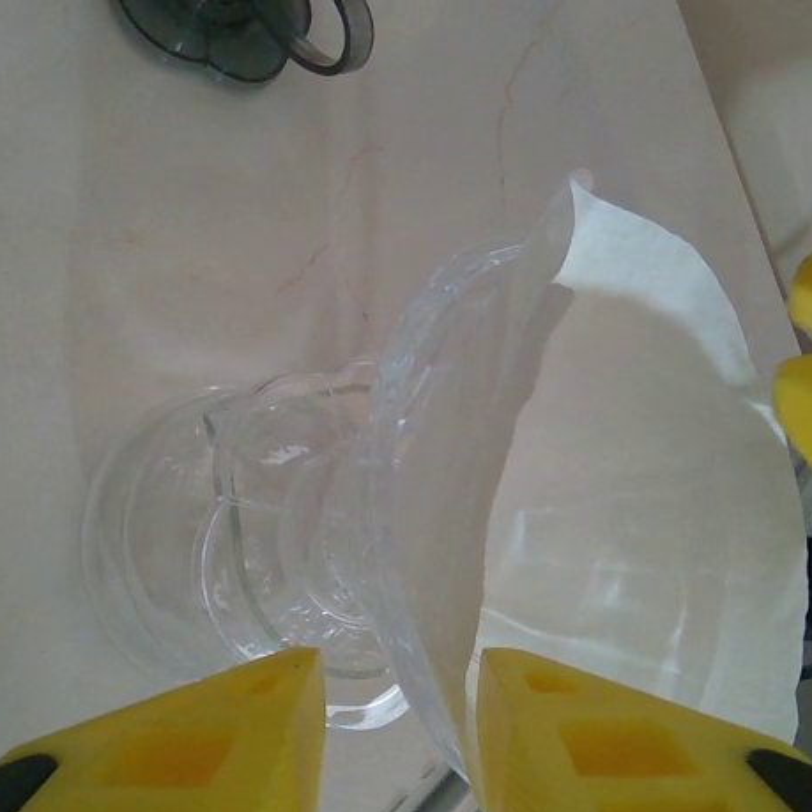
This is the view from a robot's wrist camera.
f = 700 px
distance gripper fingertips→the white paper filter at column 657, row 533? No need to be exact.

~8 centimetres

